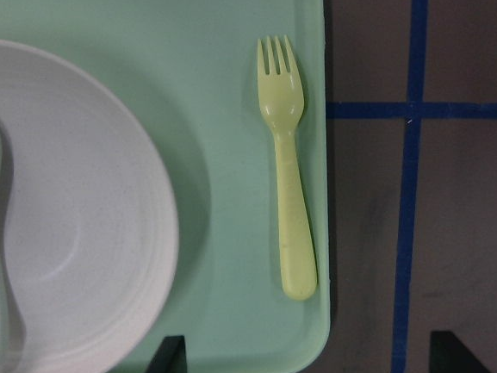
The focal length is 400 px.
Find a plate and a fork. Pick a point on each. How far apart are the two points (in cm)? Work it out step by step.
Plate: pixel (89, 231), depth ≈ 23.6 cm
Fork: pixel (278, 80), depth ≈ 22.5 cm
Gap across the image ≈ 14.1 cm
Depth gap = 23.6 − 22.5 = 1.1 cm
Total distance = √(gap across the image² + depth gap²) = √(14.1² + 1.1²) = 14.1 cm
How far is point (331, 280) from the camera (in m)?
0.253
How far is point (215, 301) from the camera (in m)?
0.250
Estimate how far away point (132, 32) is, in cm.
22.5
